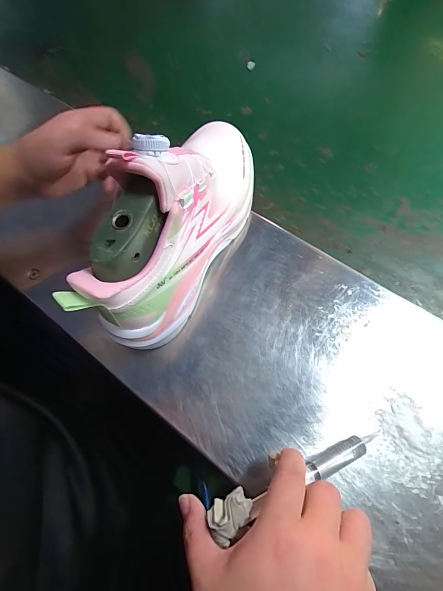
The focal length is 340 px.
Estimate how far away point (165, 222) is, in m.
0.279
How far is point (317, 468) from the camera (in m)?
0.247
